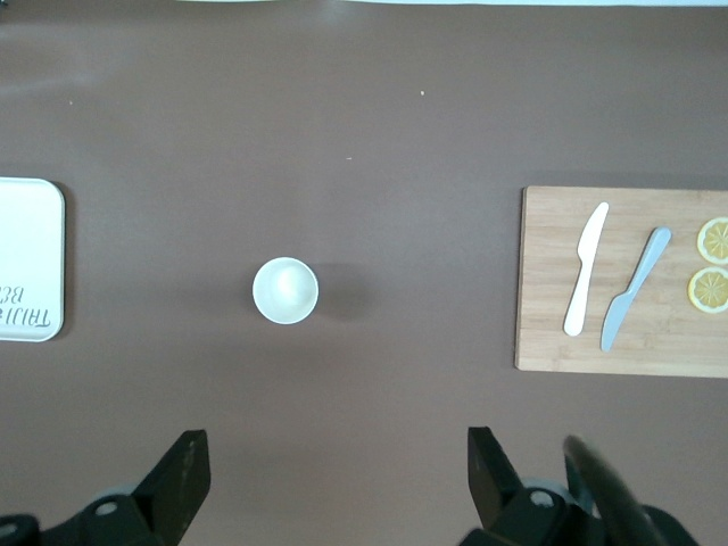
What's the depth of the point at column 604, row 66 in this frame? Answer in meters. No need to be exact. It's about 0.56 meters away.
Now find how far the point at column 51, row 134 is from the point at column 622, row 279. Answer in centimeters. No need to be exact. 78 centimeters or so.
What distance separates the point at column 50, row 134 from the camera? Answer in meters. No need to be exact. Close to 0.59 meters.
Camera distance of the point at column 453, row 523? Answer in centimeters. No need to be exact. Somewhere near 60 centimeters.
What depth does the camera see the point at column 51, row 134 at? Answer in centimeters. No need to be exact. That's 59 centimeters.
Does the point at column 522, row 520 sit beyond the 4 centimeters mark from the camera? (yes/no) yes
